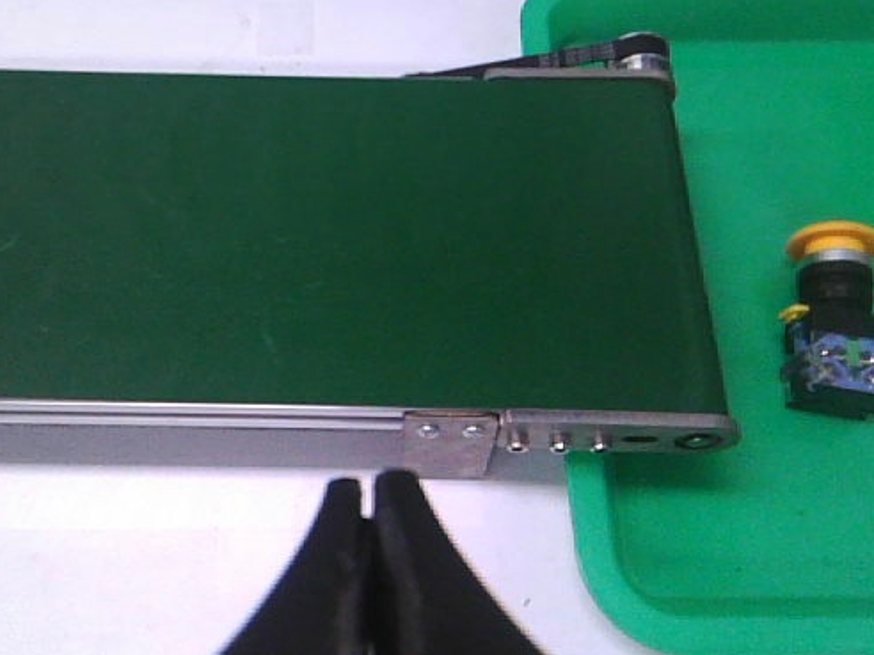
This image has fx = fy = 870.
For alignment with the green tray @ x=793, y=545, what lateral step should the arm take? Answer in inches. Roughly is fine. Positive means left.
-6
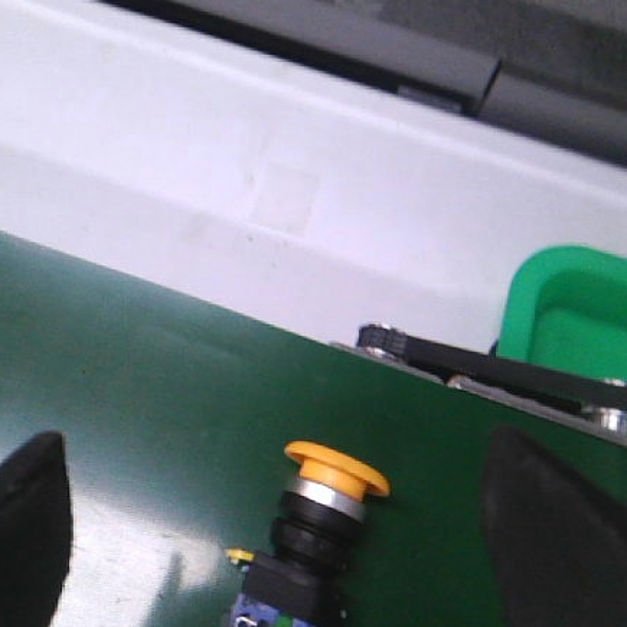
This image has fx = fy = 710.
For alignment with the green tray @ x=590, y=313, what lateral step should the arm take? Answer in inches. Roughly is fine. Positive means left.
-6
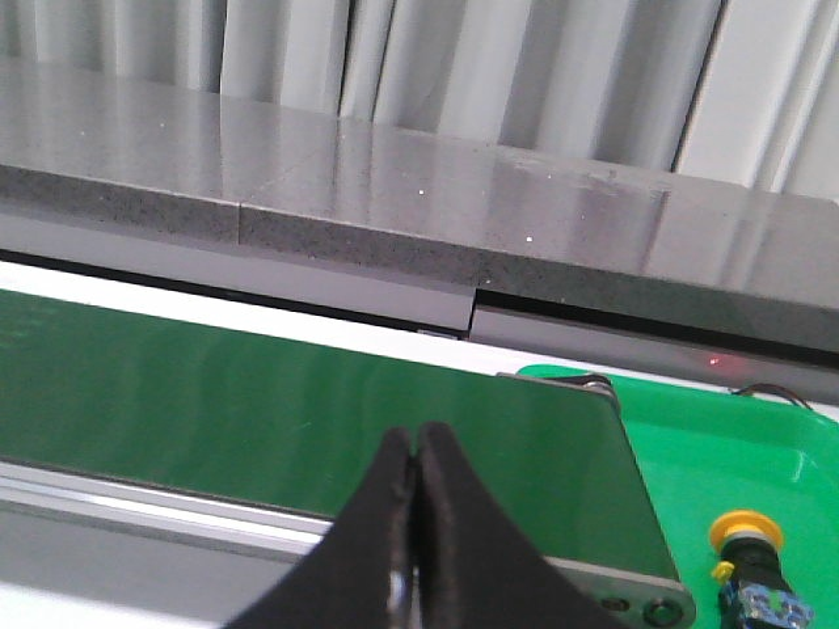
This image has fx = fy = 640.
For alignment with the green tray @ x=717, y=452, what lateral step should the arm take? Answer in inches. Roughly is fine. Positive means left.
-9
